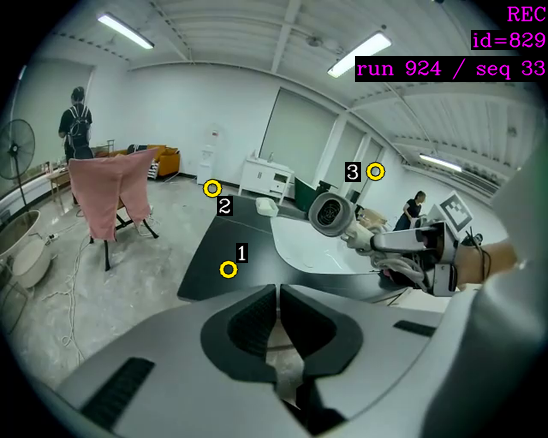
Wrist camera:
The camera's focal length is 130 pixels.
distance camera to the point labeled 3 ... 11 ft.
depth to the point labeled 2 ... 8 ft.
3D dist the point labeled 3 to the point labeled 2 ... 15 ft.
